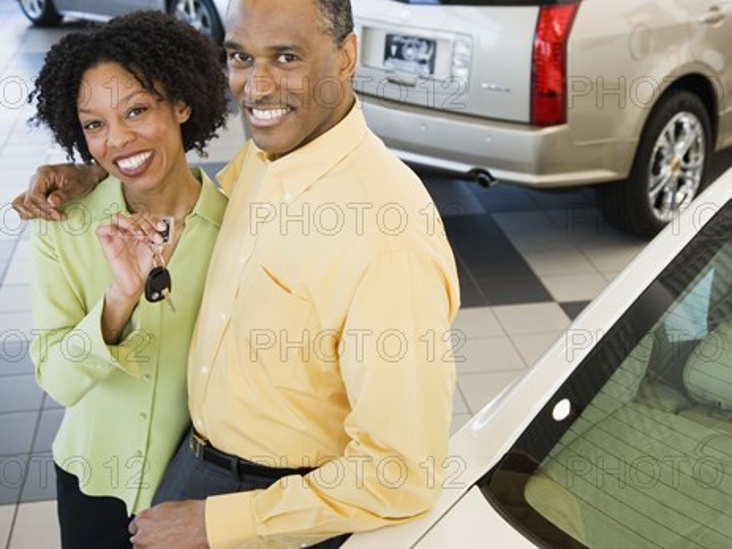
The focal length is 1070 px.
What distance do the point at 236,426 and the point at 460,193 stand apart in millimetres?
4145

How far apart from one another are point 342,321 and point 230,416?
11.1 inches

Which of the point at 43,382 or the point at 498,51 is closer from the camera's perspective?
the point at 43,382

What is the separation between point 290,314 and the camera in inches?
61.1

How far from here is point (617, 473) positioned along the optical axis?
1.75m

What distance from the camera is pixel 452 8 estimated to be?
14.5 feet

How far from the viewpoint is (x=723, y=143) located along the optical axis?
5.26 meters

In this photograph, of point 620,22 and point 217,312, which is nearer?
point 217,312

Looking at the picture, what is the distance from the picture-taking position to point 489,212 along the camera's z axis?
5.44 meters

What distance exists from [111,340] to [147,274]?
0.15m

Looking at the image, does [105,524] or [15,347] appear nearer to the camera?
[105,524]

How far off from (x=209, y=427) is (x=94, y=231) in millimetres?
404

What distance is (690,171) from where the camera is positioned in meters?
5.08

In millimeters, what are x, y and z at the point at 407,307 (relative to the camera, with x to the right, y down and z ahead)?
(56, 45, 1449)

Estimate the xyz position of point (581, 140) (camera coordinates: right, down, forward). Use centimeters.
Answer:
(90, -56, 446)

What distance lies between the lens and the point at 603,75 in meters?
4.39

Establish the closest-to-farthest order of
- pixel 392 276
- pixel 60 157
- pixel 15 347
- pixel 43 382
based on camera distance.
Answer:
pixel 392 276, pixel 43 382, pixel 15 347, pixel 60 157

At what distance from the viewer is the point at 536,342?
4.15m

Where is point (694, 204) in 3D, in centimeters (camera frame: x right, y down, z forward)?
(64, -13, 205)

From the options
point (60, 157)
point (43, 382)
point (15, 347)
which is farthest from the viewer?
point (60, 157)

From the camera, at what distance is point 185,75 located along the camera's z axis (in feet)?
6.11

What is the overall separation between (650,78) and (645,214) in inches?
26.8

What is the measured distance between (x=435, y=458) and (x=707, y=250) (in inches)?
28.4
